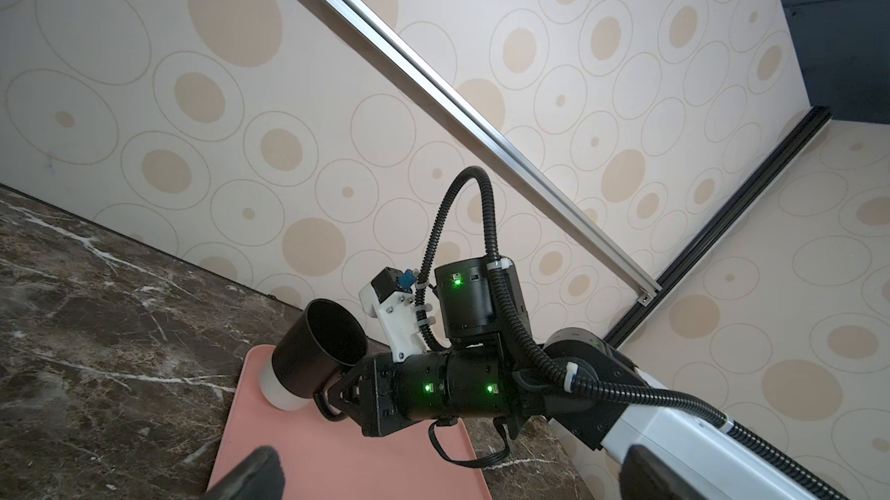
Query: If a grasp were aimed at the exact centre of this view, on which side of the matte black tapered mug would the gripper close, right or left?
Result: right
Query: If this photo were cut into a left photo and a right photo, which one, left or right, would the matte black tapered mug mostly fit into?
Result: left
